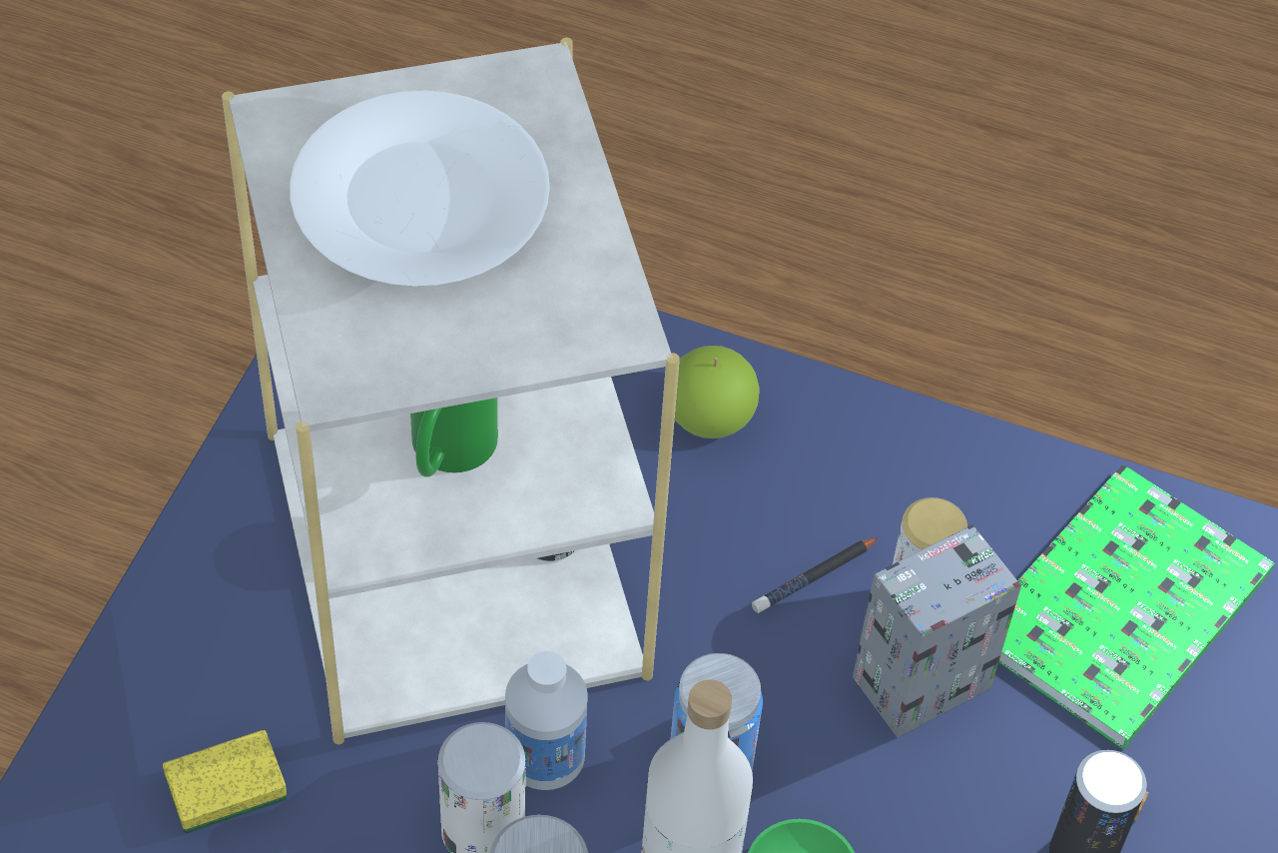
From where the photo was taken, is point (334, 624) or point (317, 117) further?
point (334, 624)

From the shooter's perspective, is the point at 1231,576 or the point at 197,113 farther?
the point at 197,113

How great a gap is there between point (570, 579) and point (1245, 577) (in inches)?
22.64

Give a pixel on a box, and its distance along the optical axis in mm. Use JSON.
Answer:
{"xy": [935, 629], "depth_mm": 1959}

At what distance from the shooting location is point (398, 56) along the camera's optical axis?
3.529 m

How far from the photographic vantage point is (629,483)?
1955 mm

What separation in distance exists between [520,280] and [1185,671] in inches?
27.50

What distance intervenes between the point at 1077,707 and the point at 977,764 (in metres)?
0.099

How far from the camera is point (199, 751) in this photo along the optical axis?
202.5cm

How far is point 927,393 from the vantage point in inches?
126.76

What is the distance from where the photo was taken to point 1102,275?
334.5 centimetres

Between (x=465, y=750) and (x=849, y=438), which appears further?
(x=849, y=438)

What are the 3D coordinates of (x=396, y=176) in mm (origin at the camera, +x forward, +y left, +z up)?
(1844, 175, 181)

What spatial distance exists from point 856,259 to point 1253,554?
4.042 feet

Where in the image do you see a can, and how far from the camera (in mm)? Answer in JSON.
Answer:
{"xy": [479, 785], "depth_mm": 1906}

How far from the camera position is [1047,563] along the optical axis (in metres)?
2.169

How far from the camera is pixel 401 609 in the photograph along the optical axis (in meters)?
2.128

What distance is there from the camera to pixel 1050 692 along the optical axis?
83.02 inches

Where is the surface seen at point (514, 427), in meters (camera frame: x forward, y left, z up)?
(1.982, 0.097, -0.001)
